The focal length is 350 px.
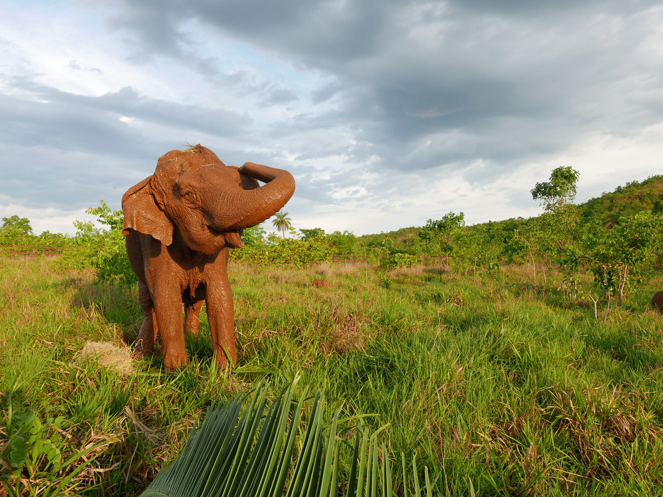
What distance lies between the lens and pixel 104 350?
340cm

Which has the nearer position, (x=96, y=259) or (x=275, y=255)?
(x=96, y=259)

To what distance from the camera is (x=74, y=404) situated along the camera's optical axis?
2697mm

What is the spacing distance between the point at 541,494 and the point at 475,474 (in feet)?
1.24

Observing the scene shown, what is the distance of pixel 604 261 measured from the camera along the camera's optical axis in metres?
7.42

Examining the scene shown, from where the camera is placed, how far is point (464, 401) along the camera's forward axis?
2.90 meters

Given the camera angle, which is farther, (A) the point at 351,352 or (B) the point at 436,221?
(B) the point at 436,221

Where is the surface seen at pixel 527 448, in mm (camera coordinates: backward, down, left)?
(-2467, 1401, -1372)

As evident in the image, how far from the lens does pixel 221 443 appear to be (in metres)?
1.16

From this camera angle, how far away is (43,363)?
122 inches

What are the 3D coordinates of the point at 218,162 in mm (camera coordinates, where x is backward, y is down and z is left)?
(-3428, -833, 1097)

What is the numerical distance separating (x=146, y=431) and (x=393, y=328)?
3255mm

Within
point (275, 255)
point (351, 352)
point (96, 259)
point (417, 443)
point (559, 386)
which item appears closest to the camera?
point (417, 443)

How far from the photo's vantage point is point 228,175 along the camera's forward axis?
3.23 metres

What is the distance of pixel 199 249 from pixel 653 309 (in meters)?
8.67

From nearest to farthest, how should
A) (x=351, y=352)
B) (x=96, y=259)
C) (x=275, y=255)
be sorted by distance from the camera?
(x=351, y=352) → (x=96, y=259) → (x=275, y=255)

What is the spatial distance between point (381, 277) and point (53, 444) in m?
10.0

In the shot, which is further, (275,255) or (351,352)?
(275,255)

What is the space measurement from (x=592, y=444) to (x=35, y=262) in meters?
17.3

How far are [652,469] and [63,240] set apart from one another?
2642cm

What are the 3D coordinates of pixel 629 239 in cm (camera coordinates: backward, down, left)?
(-708, -18, -598)

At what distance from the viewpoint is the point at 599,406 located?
2844 mm

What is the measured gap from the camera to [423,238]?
50.4 ft
